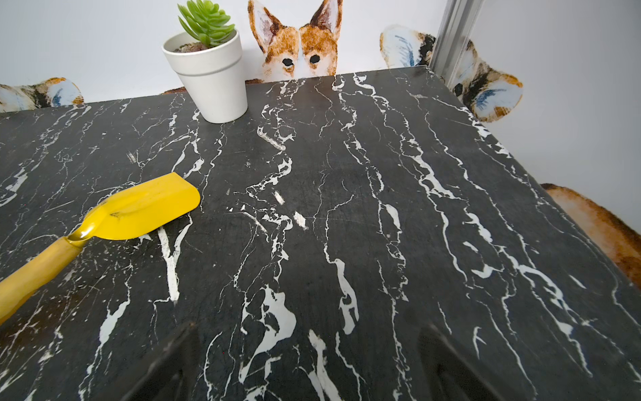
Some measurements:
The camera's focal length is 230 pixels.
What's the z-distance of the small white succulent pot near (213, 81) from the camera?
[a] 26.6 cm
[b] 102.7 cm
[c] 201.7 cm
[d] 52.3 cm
a
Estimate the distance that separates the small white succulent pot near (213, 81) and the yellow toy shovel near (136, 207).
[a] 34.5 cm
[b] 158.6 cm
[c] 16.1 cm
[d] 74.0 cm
c
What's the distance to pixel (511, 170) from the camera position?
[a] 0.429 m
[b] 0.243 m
b
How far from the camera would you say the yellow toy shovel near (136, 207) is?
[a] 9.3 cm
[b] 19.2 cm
b
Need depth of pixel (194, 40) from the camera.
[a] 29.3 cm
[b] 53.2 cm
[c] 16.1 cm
a
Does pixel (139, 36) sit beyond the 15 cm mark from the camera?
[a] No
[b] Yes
b
